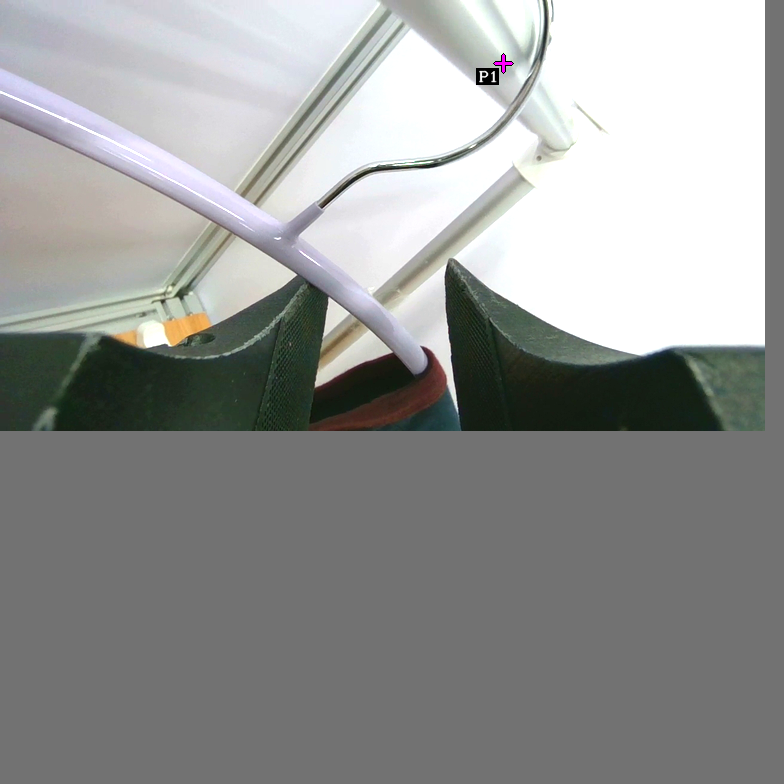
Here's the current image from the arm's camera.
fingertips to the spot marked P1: 8.6 cm
